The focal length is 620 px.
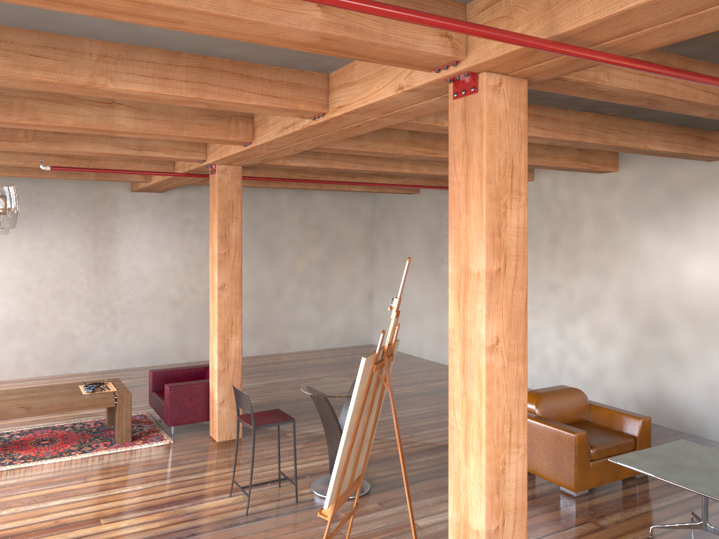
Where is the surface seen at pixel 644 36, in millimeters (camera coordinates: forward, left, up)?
(2550, -1170, 836)

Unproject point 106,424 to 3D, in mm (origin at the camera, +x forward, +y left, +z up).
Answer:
(7503, 3053, -2214)

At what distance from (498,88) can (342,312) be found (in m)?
10.2

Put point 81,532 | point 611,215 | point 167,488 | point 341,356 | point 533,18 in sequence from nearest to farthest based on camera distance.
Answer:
point 533,18 < point 81,532 < point 167,488 < point 611,215 < point 341,356

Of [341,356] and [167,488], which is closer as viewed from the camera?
[167,488]

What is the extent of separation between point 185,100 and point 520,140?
209 cm

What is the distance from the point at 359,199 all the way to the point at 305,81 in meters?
9.00

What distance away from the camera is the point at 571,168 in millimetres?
7601

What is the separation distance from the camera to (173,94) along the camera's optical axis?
12.3ft

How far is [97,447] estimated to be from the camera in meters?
6.68

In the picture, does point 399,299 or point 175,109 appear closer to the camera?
point 399,299

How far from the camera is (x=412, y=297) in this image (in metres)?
12.1

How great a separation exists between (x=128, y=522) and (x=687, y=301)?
6272 mm

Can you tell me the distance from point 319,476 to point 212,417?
174 centimetres

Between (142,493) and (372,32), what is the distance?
465 centimetres

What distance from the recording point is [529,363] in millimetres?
9377

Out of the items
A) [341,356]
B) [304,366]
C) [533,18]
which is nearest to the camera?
[533,18]

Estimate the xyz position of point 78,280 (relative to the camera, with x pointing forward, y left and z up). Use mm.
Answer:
(10473, 4723, -667)

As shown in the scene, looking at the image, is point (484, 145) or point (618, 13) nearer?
point (618, 13)

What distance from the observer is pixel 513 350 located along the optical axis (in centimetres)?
316

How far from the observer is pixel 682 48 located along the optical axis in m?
3.71

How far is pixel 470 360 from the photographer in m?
3.16

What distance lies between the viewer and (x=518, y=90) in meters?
3.17
